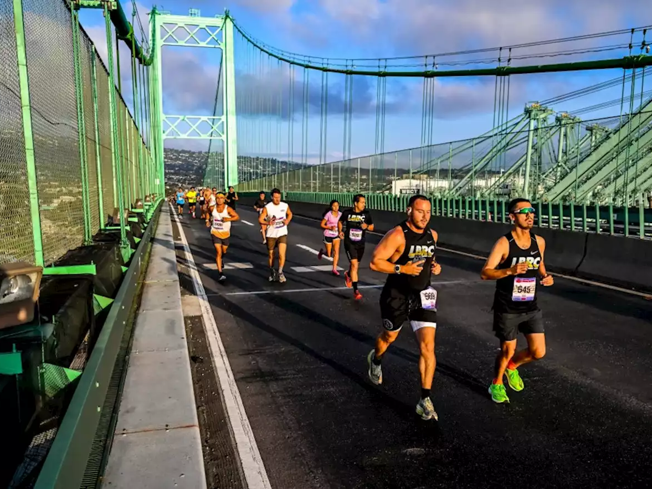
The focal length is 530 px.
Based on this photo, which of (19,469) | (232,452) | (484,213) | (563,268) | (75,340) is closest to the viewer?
(19,469)

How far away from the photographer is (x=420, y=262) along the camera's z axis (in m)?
4.22

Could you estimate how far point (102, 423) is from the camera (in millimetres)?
3464

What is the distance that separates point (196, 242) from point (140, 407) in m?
13.2

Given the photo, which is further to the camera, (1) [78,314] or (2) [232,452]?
(1) [78,314]

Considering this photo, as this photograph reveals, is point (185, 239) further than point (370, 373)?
Yes

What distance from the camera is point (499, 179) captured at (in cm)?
1550

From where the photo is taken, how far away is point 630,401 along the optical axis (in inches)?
167

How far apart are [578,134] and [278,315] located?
436 inches

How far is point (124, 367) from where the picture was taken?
452 centimetres

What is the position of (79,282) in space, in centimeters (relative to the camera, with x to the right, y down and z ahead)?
(-221, 34, 474)

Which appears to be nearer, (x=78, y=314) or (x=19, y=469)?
(x=19, y=469)

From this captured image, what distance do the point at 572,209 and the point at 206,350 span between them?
8675 mm

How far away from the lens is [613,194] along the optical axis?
12678 mm

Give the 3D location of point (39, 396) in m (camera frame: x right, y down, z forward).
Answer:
(-1.67, 0.89, 3.09)

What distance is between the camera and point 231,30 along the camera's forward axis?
187ft

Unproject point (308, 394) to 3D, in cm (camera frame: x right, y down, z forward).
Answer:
(-14, 123, 439)

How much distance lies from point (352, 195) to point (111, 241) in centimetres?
2011

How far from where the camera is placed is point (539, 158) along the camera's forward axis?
1417 centimetres

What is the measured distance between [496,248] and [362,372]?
1650mm

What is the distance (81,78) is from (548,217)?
9945 millimetres

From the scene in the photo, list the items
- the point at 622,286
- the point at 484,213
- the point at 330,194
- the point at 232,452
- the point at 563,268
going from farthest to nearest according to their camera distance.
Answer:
the point at 330,194
the point at 484,213
the point at 563,268
the point at 622,286
the point at 232,452

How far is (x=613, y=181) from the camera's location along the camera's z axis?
1302 cm
